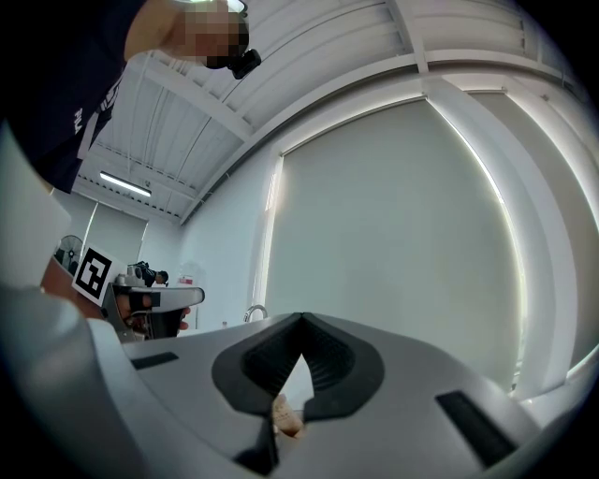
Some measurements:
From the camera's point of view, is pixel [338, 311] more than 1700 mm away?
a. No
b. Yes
a.
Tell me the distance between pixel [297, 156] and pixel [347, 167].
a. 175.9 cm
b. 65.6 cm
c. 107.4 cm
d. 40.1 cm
b.
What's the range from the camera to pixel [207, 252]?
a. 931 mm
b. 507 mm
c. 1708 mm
c.
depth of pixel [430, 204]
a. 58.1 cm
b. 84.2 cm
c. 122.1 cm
a.
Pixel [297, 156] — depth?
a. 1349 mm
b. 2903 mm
a.
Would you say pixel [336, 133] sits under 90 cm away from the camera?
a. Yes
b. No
b.
